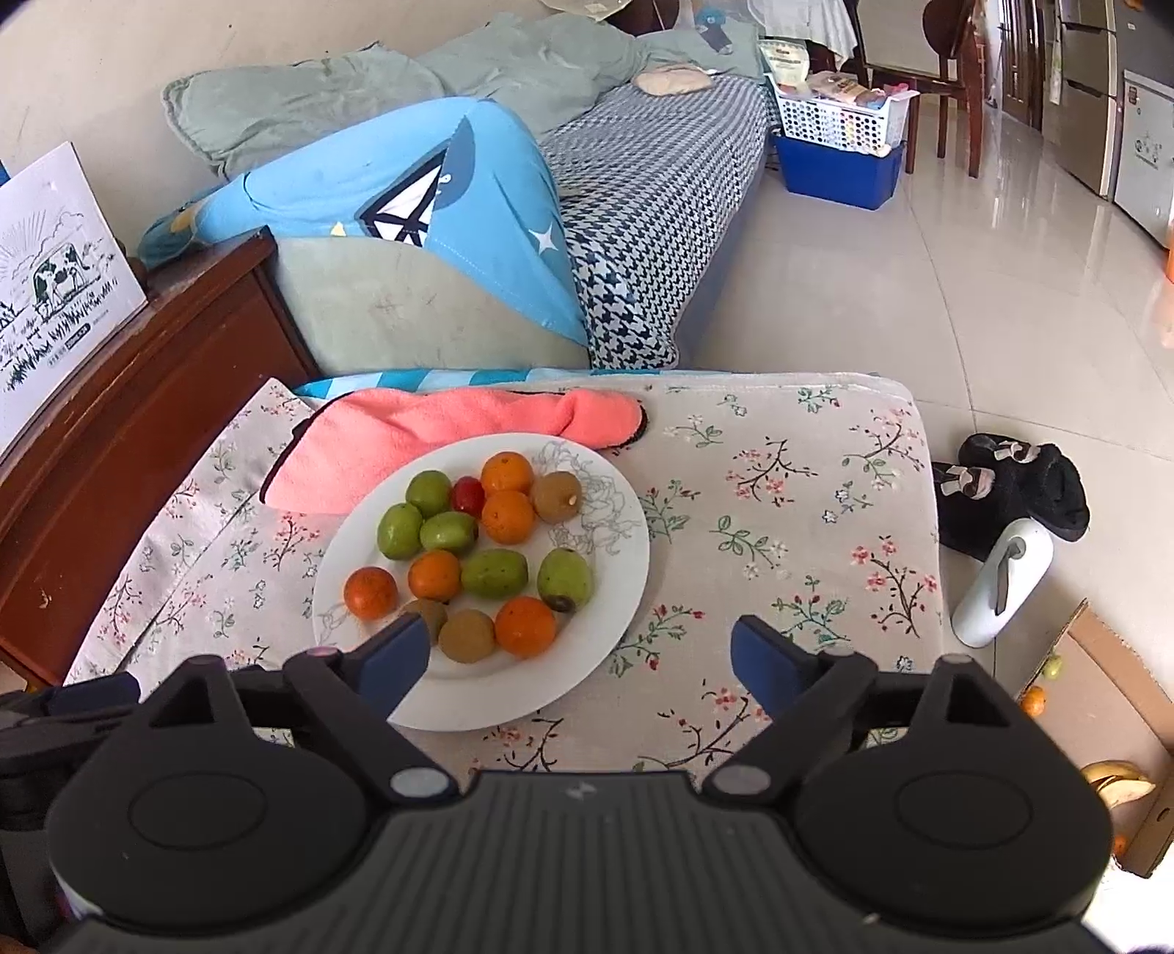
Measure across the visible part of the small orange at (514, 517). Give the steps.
True size ≈ 3.1 cm
Opposite edges: (481, 517), (535, 517)
Apparent size = 535 - 481 = 54 px
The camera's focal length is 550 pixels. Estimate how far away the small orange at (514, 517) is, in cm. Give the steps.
Depth = focal length * true size / apparent size = 550 * 3.1 / 54 = 31.6 cm
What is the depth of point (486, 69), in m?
0.917
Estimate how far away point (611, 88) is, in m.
1.266
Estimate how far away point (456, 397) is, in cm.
40.1
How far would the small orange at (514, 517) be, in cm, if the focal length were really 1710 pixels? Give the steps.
Depth = focal length * true size / apparent size = 1710 * 3.1 / 54 = 98.2 cm
